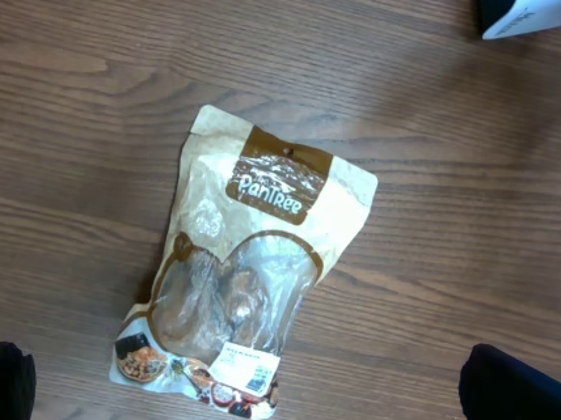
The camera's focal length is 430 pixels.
Query: In this picture, how far from the camera is pixel (x=129, y=84)?
[1] 8.6 inches
[2] 12.8 inches
[3] 5.8 inches
Result: 2
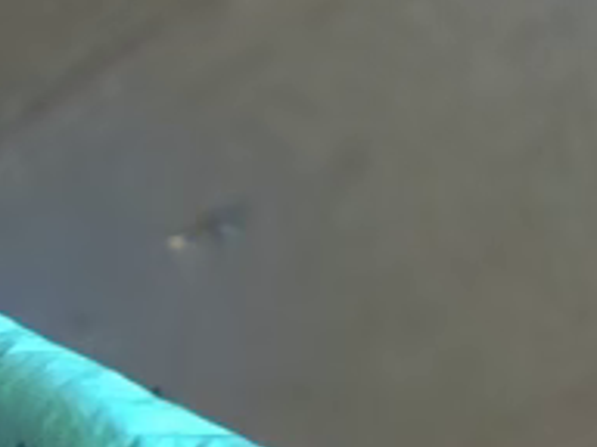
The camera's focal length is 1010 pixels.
Query: In this picture, how far from the camera is pixel (x=362, y=138)?
[1] 9.2 inches
[2] 14.2 inches
Result: 1
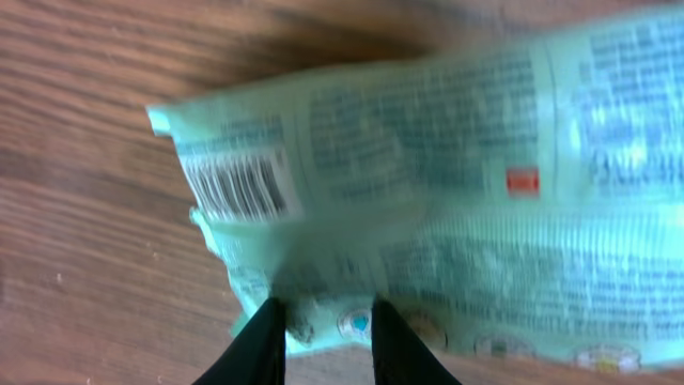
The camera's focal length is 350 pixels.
Query: In this picture, how far from the camera is pixel (x=631, y=338)?
[1] 5.7 inches
[2] 3.3 inches
[3] 9.7 inches
[4] 1.9 inches
Result: 2
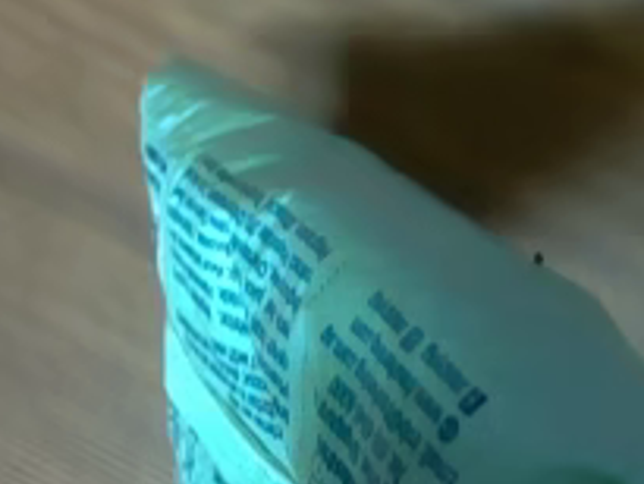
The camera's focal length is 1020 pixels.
Query: In this picture, how far from the camera is pixel (x=42, y=215)?
[1] 8.2 inches
[2] 13.7 inches
Result: 1
